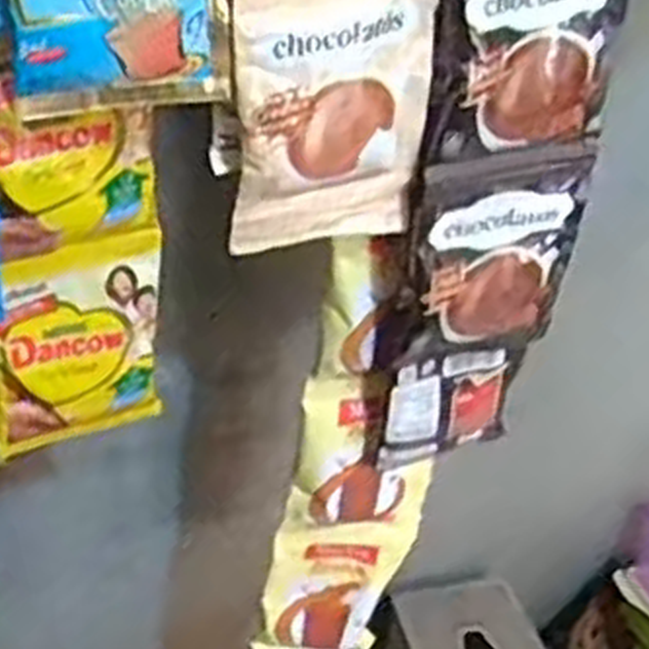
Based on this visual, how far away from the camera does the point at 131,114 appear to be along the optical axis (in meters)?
0.47

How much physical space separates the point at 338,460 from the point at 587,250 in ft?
1.52

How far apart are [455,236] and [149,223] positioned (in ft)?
0.51

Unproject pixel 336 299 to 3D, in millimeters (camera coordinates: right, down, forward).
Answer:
(6, -14, 596)

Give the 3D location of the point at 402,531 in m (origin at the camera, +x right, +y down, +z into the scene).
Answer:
(0.048, 0.132, 0.723)

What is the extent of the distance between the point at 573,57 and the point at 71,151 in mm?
237

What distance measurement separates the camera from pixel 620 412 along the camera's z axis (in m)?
1.19

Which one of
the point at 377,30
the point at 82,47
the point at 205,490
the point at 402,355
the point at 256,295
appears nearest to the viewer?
the point at 82,47

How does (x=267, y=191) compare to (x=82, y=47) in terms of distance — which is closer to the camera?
(x=82, y=47)

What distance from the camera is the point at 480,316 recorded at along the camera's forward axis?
58.8cm

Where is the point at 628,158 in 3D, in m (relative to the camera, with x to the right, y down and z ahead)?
(0.242, -0.135, 0.906)

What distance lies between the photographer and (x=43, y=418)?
54.8 centimetres

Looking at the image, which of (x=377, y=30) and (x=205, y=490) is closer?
(x=377, y=30)

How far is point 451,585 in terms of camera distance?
3.370ft

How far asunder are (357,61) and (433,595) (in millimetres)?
654

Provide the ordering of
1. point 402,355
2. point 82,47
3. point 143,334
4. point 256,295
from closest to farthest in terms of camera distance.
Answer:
point 82,47, point 143,334, point 402,355, point 256,295

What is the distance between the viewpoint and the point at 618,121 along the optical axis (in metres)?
0.87

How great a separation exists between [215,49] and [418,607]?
69.2 centimetres

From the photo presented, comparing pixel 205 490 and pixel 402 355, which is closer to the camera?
pixel 402 355

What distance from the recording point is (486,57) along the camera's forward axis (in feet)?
1.60

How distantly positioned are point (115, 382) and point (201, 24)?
21.1cm

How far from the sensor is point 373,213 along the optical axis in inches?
21.14

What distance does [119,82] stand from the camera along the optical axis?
42.0 centimetres
